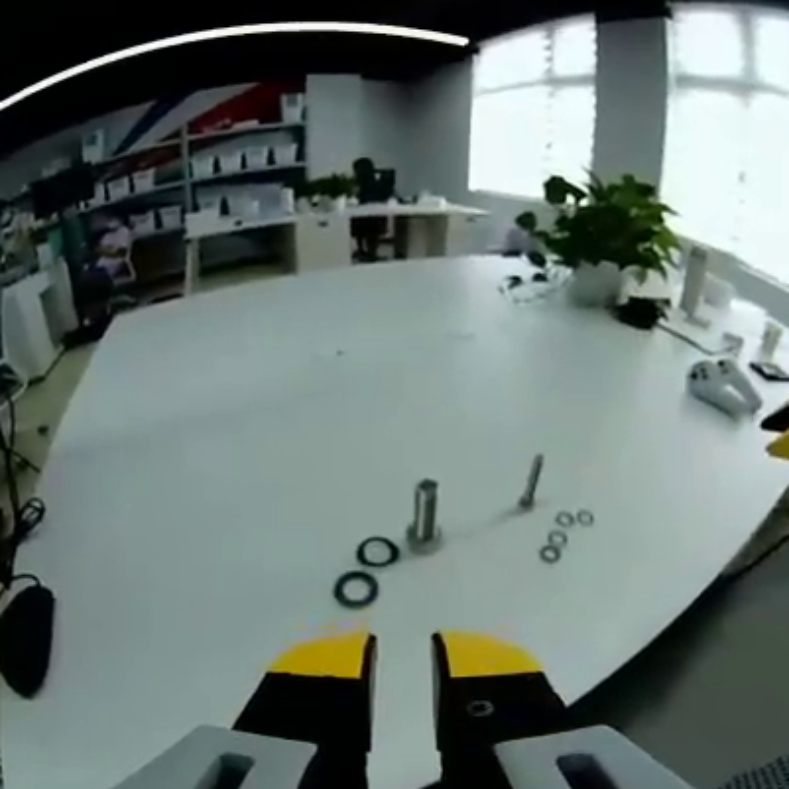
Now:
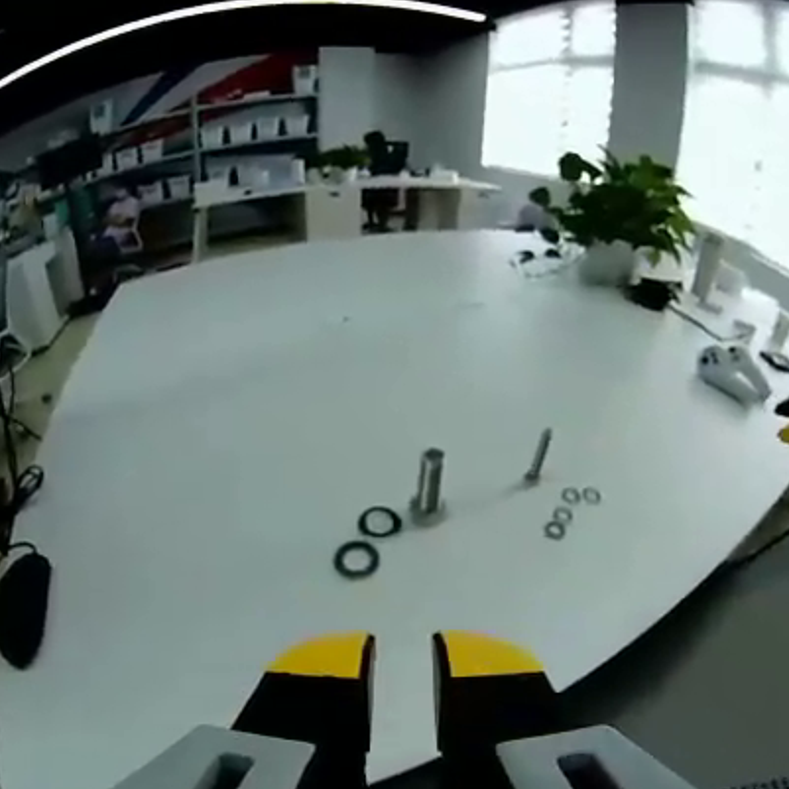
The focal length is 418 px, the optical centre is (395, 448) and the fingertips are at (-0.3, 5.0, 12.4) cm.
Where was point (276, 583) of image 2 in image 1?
[277, 613]
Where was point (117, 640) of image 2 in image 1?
[121, 670]
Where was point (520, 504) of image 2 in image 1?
[515, 529]
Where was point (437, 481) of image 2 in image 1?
[432, 510]
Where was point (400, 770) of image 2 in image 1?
out of view
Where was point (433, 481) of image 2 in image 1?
[428, 510]
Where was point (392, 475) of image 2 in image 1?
[389, 505]
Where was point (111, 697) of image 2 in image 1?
[116, 725]
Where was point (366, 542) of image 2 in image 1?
[365, 572]
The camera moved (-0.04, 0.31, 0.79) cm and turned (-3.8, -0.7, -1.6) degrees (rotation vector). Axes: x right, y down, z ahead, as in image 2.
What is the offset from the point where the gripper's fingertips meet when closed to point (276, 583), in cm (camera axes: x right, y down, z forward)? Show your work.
Same point in image 1: (277, 613)
Lens distortion: too large to triangulate
Depth by eye ≈ 30.1 cm
Right of the camera ≈ -9.2 cm
Down from the camera ≈ 10.4 cm
Offset = (right, down, depth) - fingertips = (-9.2, 10.4, 30.1) - (-0.3, 5.0, 12.4) = (-8.9, 5.4, 17.7) cm
Would closing now pinch that exact spot? no
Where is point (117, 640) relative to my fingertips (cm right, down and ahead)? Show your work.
Same point in image 1: (121, 670)
Lens distortion: too large to triangulate
Depth by eye ≈ 24.6 cm
Right of the camera ≈ -21.7 cm
Down from the camera ≈ 14.9 cm
Offset = (right, down, depth) - fingertips = (-21.7, 14.9, 24.6) - (-0.3, 5.0, 12.4) = (-21.4, 9.9, 12.2) cm
Would closing now pinch that exact spot? no
